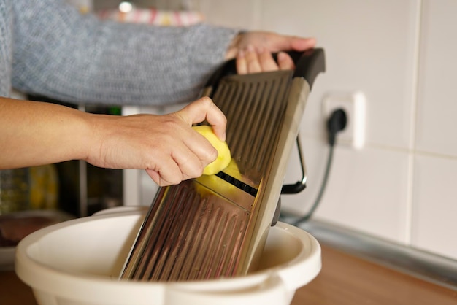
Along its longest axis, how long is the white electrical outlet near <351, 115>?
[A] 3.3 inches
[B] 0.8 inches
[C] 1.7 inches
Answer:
A
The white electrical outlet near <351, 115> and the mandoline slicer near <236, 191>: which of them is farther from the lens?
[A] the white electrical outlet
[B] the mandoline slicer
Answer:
A
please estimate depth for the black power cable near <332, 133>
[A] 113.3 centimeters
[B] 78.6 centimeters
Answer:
A
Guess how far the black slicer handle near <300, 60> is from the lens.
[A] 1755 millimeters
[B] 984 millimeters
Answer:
B
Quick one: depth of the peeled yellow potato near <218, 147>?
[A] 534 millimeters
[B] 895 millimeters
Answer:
B
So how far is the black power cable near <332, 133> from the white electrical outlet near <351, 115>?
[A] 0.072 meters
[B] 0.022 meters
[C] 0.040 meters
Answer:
C
